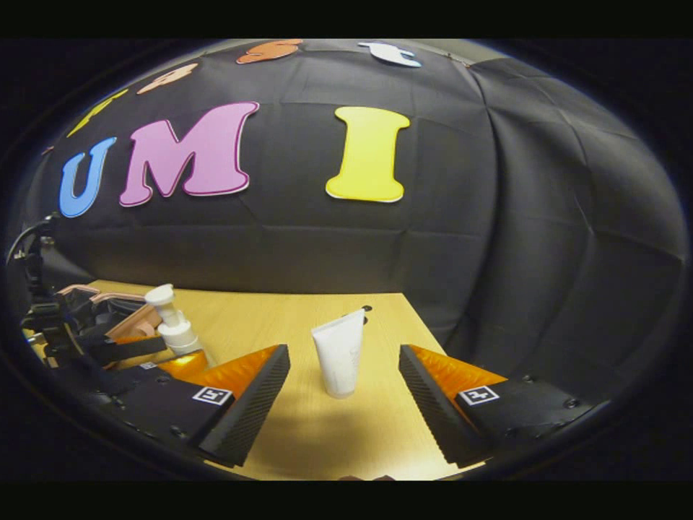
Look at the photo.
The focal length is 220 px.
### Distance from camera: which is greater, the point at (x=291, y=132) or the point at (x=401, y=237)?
point at (x=401, y=237)

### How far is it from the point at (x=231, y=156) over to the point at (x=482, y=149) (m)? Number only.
0.600

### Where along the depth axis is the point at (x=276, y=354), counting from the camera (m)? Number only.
0.121

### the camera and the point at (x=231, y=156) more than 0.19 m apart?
yep

